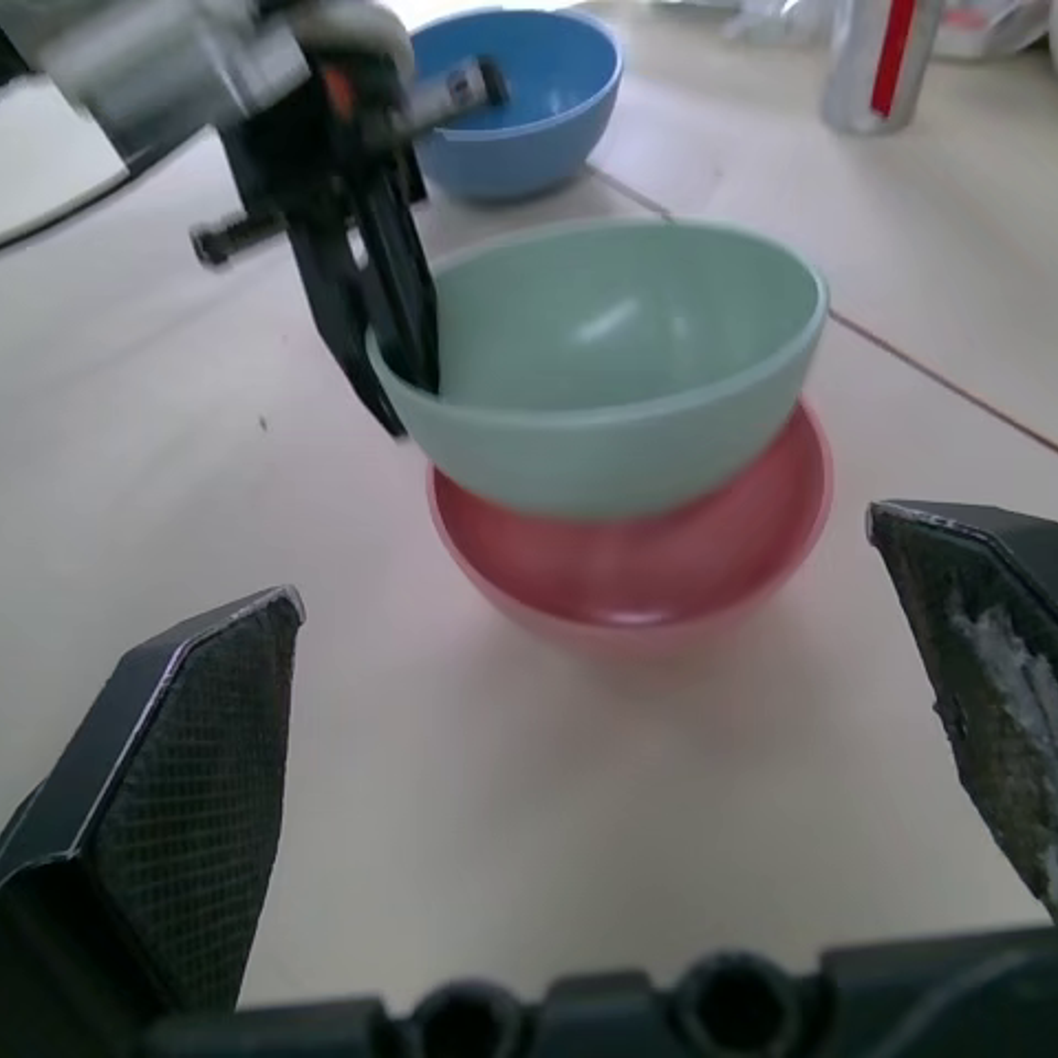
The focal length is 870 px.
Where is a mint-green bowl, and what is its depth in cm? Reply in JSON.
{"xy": [624, 358], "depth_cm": 30.0}
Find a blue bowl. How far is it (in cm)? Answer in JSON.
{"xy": [516, 148], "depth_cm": 42.7}
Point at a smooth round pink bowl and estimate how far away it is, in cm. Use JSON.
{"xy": [644, 585], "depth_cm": 29.0}
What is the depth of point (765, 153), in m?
0.471
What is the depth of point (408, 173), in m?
0.265
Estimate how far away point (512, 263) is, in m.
0.292
